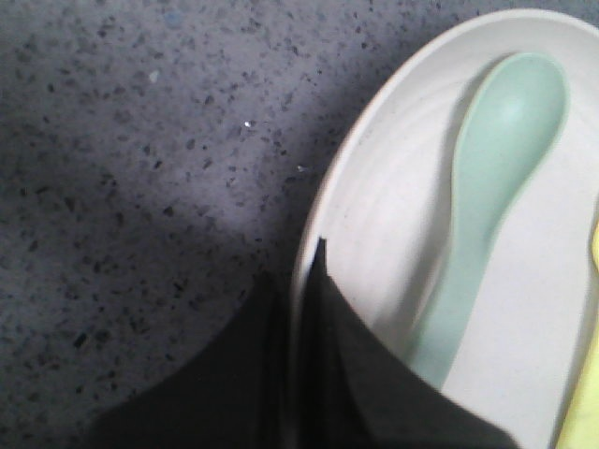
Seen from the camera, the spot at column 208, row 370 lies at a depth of 7.3 cm.
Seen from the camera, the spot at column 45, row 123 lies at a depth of 11.8 cm.
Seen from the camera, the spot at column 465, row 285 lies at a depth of 17.4 cm.
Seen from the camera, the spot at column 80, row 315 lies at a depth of 11.7 cm.
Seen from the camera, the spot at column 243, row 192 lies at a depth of 14.3 cm.
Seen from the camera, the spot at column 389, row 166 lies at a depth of 16.2 cm.
